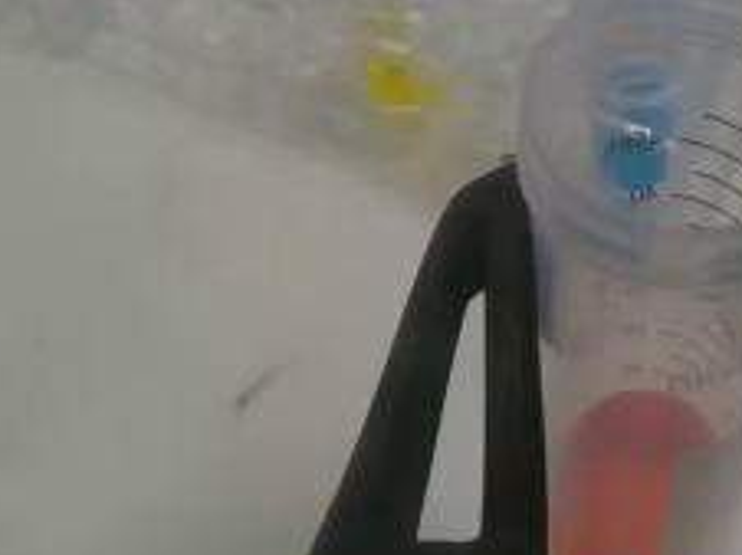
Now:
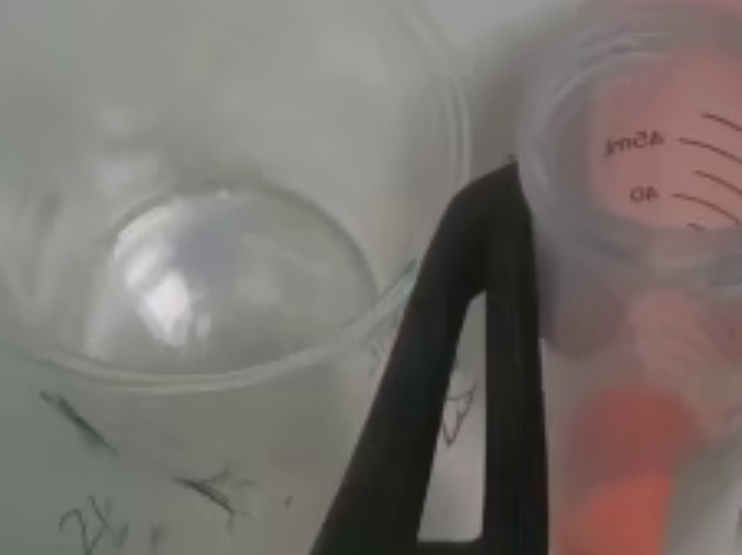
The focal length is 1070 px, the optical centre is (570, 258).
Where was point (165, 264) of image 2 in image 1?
out of view
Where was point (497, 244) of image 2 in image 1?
on the gripper
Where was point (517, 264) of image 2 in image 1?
on the gripper
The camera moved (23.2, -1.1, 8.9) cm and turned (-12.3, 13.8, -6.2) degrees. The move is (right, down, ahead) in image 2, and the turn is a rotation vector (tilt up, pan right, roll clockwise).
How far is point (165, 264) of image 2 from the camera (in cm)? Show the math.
Match in image 1: out of view, so can't triangulate
Estimated depth ≈ 24.7 cm
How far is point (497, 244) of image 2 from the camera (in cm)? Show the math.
Match in image 1: it moves with the camera, so can't triangulate
Estimated depth ≈ 11.5 cm
